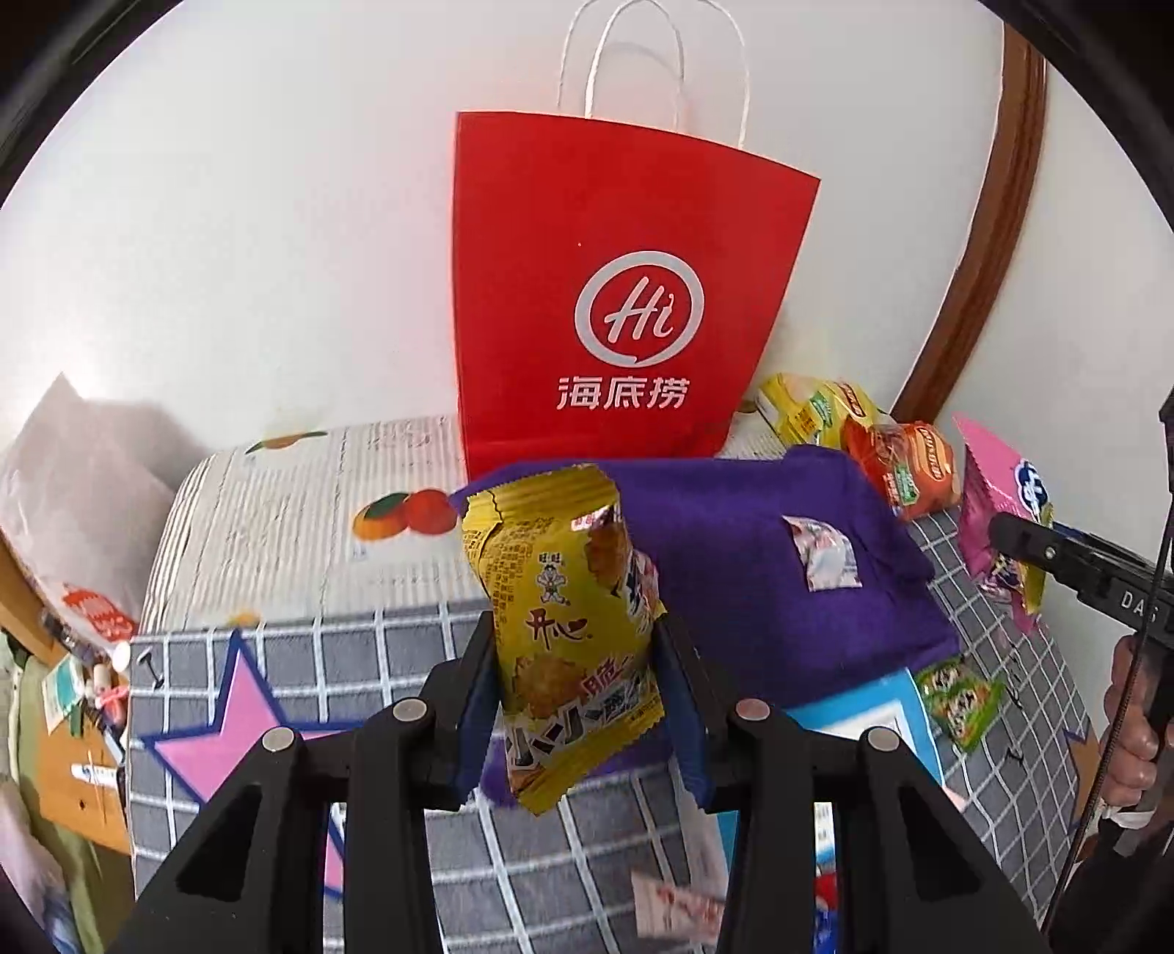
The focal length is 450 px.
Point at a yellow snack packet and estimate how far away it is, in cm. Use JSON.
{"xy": [556, 561], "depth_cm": 8.9}
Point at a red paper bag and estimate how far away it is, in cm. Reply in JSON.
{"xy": [621, 263], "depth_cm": 22.6}
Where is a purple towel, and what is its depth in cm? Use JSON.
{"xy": [711, 525], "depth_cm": 34.2}
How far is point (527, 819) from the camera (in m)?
0.195
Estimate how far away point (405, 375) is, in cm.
36.6
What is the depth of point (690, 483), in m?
0.346
